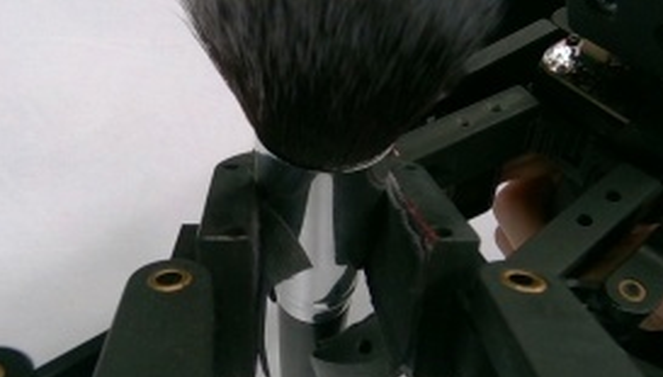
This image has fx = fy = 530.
**Question:** what depth is the point at (384, 134) at
(A) 0.077 metres (B) 0.016 metres (C) 0.167 metres (D) 0.036 metres
**Answer:** (A) 0.077 metres

**Question:** Need to know if the brush near (341, 27) is further from the camera than the point at (86, 178).
(A) No (B) Yes
**Answer:** (A) No

**Question:** i need the depth for the point at (418, 18)
(A) 0.151 metres (B) 0.101 metres (C) 0.067 metres (D) 0.045 metres
**Answer:** (C) 0.067 metres

**Question:** What is the true 3D distance from the brush near (341, 27) to the point at (418, 18)?
**Answer:** 0.010 metres

